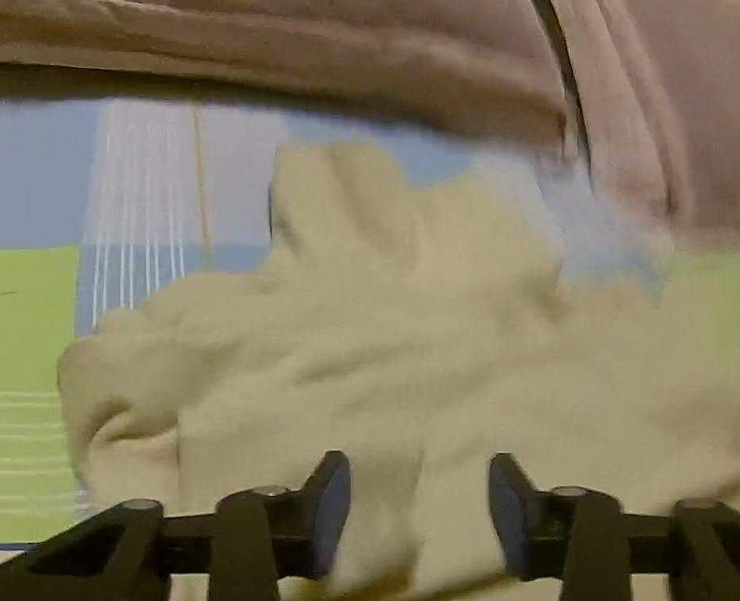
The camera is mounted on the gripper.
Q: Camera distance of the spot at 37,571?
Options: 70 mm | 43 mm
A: 70 mm
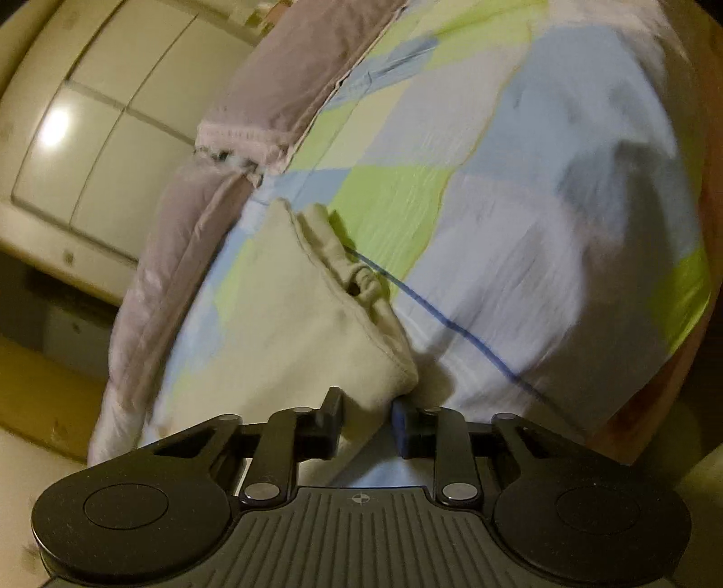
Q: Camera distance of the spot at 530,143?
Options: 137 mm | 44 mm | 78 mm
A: 137 mm
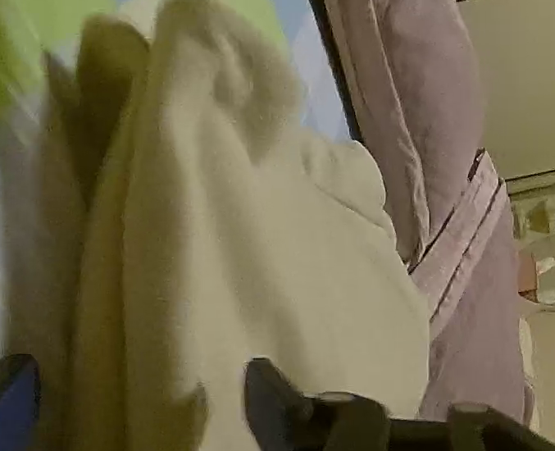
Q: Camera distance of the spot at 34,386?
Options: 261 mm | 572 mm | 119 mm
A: 119 mm
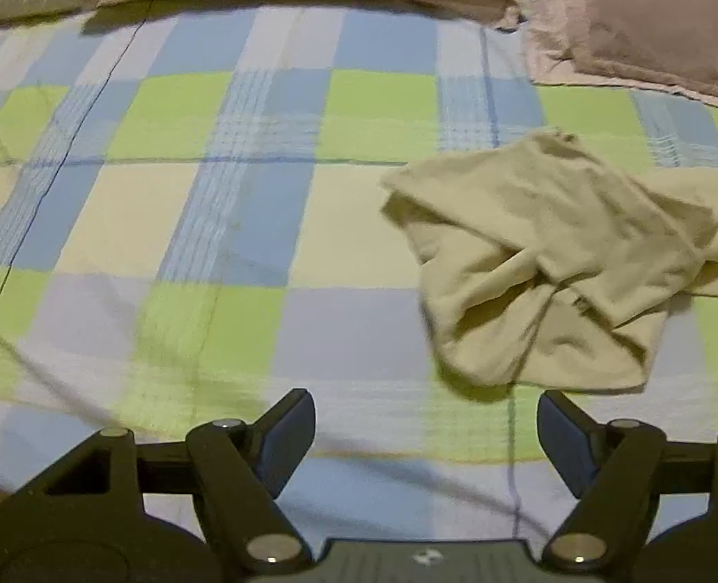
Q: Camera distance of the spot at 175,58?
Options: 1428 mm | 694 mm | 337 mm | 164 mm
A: 694 mm
